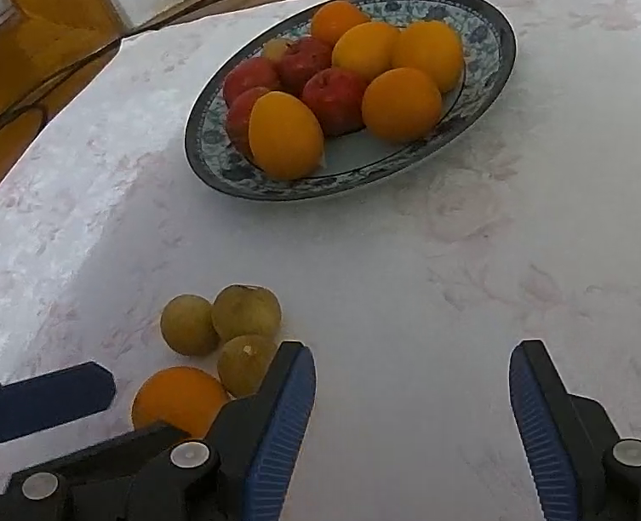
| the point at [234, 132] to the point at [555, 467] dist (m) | 0.20 |
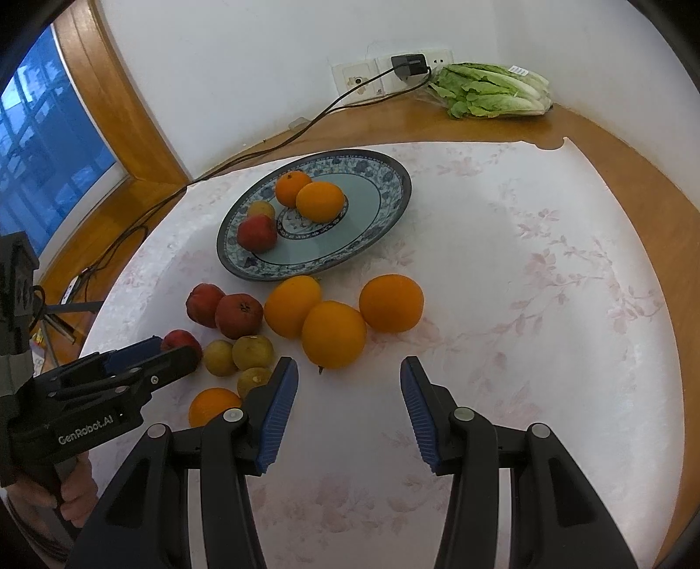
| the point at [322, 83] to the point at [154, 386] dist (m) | 0.51 |
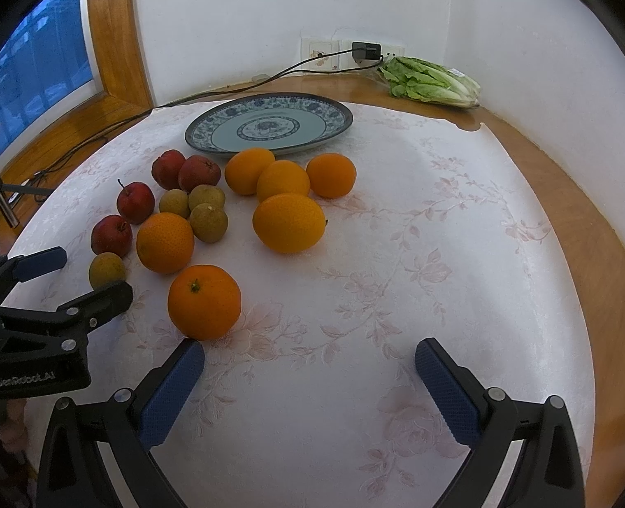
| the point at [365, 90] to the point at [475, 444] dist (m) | 0.50 |
